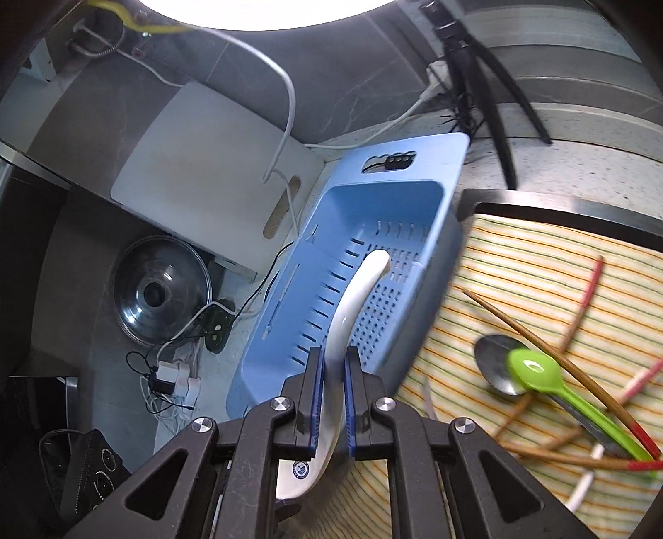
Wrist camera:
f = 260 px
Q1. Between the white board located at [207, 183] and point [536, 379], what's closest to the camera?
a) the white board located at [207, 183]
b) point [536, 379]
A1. b) point [536, 379]

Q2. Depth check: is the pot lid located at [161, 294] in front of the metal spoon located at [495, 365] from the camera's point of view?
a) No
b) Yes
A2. a) No

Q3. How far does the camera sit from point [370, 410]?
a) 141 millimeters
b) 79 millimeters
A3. b) 79 millimeters

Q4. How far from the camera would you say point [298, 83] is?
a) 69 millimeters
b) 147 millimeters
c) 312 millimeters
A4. c) 312 millimeters

